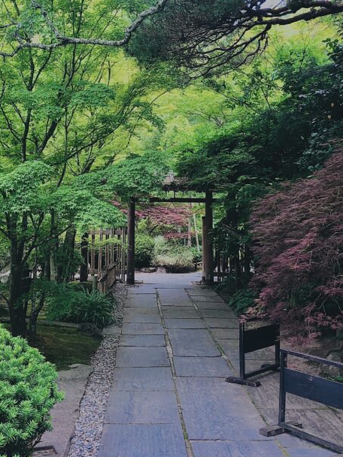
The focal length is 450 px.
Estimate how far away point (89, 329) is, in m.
7.04
